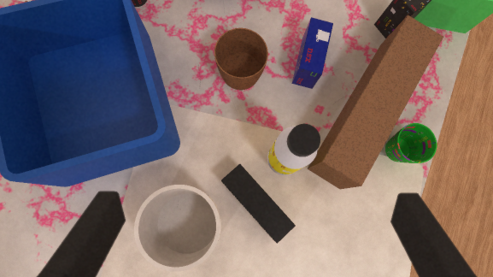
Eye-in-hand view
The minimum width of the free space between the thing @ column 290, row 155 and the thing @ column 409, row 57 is 11 mm.
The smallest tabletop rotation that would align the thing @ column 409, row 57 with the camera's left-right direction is 58°.
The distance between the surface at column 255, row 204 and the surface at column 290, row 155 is 90 mm.
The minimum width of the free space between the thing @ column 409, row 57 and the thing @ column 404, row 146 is 17 mm.
